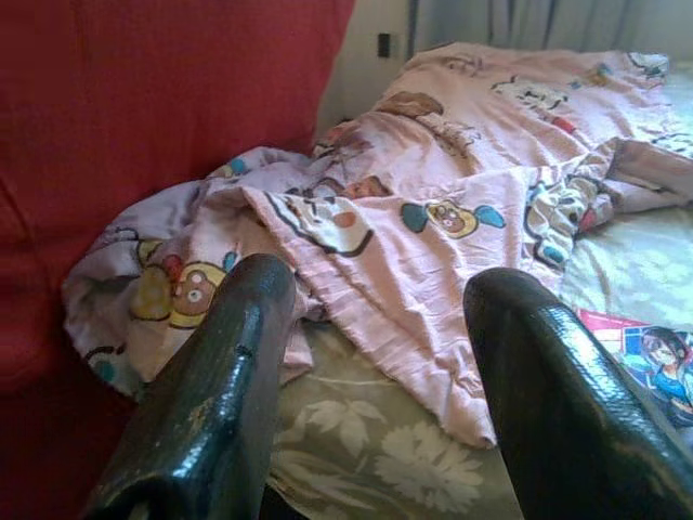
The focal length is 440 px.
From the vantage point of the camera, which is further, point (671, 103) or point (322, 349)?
point (671, 103)

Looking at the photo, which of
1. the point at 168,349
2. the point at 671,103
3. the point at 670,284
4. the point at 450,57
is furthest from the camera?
the point at 450,57

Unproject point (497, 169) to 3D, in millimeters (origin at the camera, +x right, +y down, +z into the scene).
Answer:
(239, -149, 701)

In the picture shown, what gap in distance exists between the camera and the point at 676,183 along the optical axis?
0.702 metres

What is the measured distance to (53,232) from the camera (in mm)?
472

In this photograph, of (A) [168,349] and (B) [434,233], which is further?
(B) [434,233]

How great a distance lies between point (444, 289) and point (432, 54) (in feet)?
3.275

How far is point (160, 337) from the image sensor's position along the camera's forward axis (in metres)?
0.455

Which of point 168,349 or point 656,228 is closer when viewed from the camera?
point 168,349

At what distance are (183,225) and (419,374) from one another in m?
0.352

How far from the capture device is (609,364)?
0.061 m

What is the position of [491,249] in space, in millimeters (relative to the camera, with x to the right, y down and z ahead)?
(190, -17, 585)

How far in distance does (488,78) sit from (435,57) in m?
0.192

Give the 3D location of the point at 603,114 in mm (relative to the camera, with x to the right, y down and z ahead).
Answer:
(576, -336, 979)

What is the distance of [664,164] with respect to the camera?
27.46 inches

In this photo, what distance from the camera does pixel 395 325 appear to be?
1.650 feet

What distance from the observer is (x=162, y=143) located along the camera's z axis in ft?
1.860

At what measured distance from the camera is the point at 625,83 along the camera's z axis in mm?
1090

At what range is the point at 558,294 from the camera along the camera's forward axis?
0.539 m

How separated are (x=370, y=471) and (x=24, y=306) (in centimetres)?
41.9

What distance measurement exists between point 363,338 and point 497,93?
85.9 cm

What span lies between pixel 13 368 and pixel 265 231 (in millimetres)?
311

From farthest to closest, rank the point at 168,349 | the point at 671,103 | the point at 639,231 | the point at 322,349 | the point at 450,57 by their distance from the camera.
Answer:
the point at 450,57, the point at 671,103, the point at 639,231, the point at 322,349, the point at 168,349
